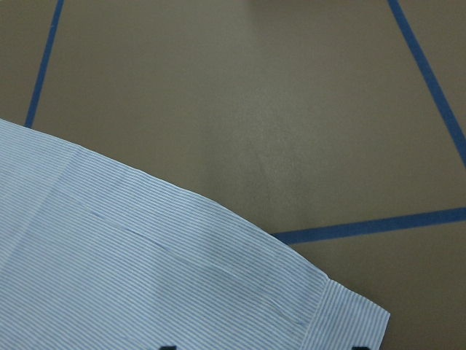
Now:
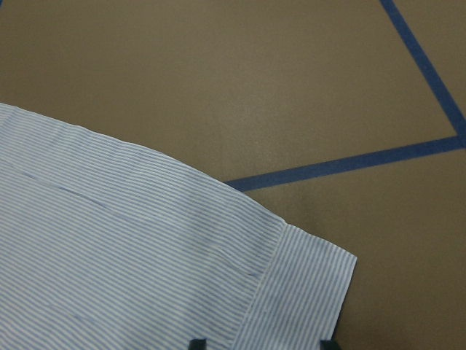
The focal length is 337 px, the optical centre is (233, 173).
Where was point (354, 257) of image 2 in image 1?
[388, 314]
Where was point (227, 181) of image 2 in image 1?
[275, 234]
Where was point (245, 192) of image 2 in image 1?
[292, 246]
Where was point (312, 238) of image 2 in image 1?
[352, 293]
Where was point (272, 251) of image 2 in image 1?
[317, 304]
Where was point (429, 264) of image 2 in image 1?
[452, 324]
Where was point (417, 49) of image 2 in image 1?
[450, 114]
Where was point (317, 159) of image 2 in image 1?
[357, 219]
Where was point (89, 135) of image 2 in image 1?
[150, 180]
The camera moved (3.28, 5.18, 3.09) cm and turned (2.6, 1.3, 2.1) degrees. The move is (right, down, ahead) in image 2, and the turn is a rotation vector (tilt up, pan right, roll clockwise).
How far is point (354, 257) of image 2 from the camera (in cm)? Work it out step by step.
In image 1: (388, 314)
Lens distortion: small
With the camera's turn undone = (388, 314) rotated by (-2.6, -1.3, -2.1) degrees = (387, 325)
Disparity in y = 325 - 257 = 68 px
Pixels from centre = 325 - 173 = 152 px
Depth = (focal length * move down - pixels from centre * move ahead) / disparity = (337 * 5.18 - 152 * 3.09) / 68 = (1745.66 - 469.68) / 68 = 1275.98 / 68 = 18.8 cm
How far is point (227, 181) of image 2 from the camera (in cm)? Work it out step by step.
In image 1: (275, 234)
Lens distortion: small
With the camera's turn undone = (275, 234) rotated by (-2.6, -1.3, -2.1) degrees = (270, 248)
Disparity in y = 248 - 181 = 67 px
Pixels from centre = 248 - 173 = 75 px
Depth = (focal length * move down - pixels from centre * move ahead) / disparity = (337 * 5.18 - 75 * 3.09) / 67 = (1745.66 - 231.75) / 67 = 1513.91 / 67 = 22.6 cm
